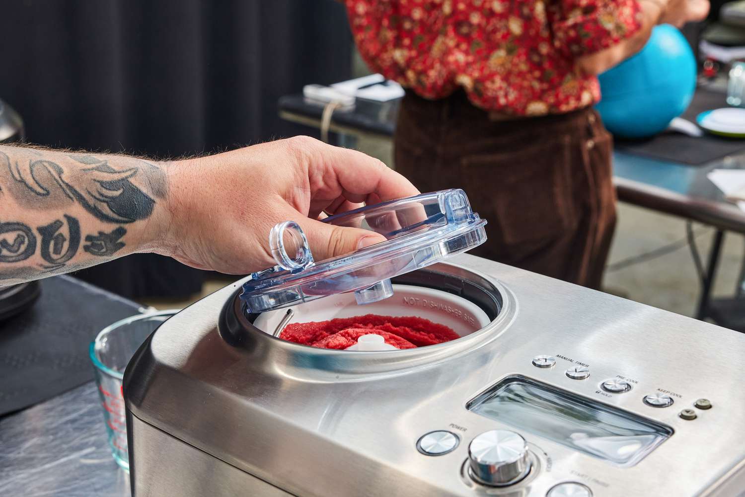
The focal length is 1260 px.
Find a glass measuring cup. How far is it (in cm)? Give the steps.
Pixel: (112, 371)
Opposite edges: (117, 463), (129, 317)
Size in pixels = √((129 − 117)² + (463 − 317)²) = 146 px
Actual size ≈ 10.7 cm
Distance from the camera = focal length × actual size / size in pixels = 1260 × 10.7 / 146 = 92.3 cm
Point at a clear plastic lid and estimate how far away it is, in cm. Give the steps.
Pixel: (366, 265)
Opposite edges: (241, 294), (478, 216)
Size in pixels = √((478 − 241)² + (294 − 216)²) = 250 px
Actual size ≈ 15.2 cm
Distance from the camera = focal length × actual size / size in pixels = 1260 × 15.2 / 250 = 76.6 cm
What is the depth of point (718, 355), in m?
0.757
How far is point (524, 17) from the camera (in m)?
1.236
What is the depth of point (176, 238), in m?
0.834
